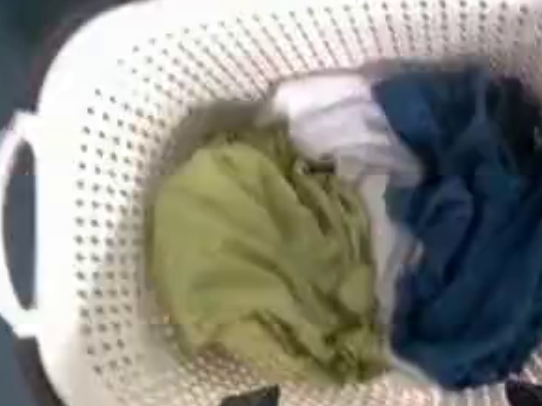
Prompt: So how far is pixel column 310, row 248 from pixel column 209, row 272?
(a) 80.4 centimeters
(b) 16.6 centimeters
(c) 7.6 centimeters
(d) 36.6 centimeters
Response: c

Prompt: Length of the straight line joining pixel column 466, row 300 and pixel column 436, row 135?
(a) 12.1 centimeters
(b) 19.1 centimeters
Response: a

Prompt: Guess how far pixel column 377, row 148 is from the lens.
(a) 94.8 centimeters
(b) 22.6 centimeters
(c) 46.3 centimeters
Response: c

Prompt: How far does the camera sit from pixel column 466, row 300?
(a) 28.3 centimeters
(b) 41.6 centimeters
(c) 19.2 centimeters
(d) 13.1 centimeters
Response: b

